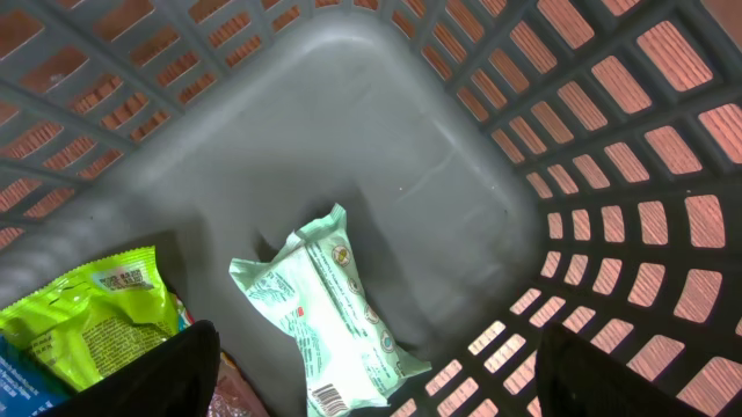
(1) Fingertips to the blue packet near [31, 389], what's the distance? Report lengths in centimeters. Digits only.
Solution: 23
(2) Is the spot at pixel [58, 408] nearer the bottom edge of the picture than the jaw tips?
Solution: Yes
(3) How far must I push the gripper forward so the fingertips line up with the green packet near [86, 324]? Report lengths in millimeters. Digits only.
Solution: 95
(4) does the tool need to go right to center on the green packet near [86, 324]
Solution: No
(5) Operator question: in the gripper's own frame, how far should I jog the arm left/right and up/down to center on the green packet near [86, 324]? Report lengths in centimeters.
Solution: left: 17; down: 8
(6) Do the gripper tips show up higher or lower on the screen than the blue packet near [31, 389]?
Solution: Higher
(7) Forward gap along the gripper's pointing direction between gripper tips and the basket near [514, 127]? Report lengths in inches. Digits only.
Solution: 6
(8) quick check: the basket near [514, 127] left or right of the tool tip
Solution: right
